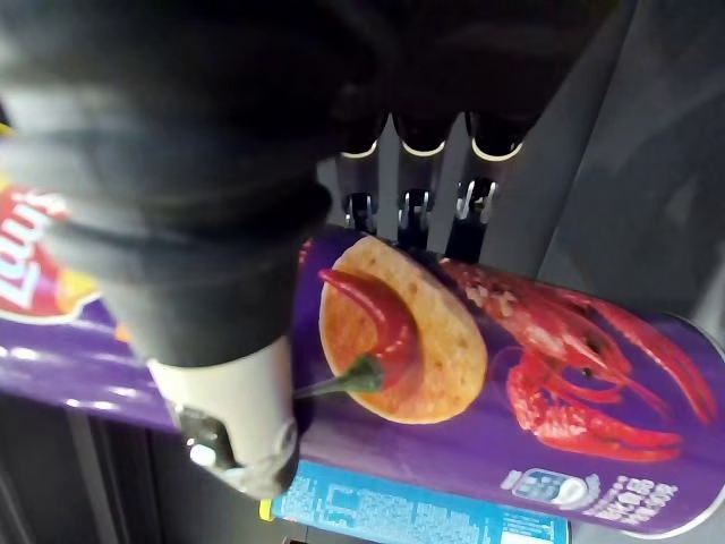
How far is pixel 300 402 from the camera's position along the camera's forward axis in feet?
0.300

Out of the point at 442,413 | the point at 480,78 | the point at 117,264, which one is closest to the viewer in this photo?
the point at 117,264

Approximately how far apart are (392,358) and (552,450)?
0.171ft

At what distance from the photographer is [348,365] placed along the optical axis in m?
0.092

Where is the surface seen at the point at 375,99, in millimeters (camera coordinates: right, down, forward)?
(4, -33, 62)

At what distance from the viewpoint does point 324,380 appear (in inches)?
3.58

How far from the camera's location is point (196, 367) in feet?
0.199

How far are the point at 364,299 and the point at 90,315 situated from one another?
0.071m

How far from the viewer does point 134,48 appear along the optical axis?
36 millimetres

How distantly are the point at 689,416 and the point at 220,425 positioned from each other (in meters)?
0.126

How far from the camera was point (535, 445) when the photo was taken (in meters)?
0.096

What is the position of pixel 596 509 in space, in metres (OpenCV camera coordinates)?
(0.072, 0.066, 0.100)

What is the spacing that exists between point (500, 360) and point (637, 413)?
4.1cm

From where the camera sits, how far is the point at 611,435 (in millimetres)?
95

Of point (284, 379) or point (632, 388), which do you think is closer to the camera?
point (284, 379)

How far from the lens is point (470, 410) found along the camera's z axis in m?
0.095

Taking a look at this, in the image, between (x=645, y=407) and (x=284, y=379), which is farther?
(x=645, y=407)
